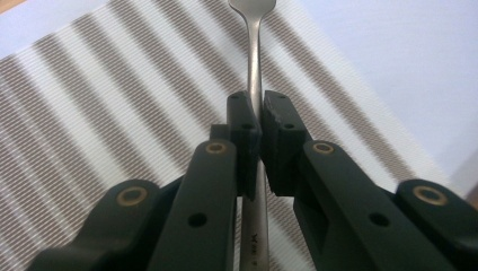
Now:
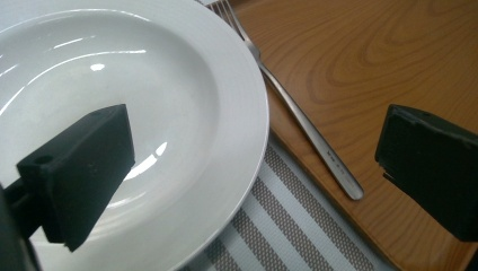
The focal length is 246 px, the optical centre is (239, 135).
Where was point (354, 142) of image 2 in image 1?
out of view
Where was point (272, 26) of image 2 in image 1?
out of view
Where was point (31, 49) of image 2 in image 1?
out of view
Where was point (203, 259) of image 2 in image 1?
out of view
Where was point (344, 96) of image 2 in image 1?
out of view
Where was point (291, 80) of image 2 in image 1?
out of view
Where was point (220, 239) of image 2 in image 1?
out of view
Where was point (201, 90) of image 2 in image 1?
out of view
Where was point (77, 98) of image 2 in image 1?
out of view
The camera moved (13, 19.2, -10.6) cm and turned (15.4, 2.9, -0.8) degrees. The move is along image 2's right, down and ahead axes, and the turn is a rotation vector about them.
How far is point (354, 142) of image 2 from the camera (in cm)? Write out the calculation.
Same point in image 1: out of view, so can't triangulate
Depth ≈ 19.0 cm
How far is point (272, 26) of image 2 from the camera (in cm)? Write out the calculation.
Same point in image 1: out of view, so can't triangulate
Depth ≈ 23.4 cm
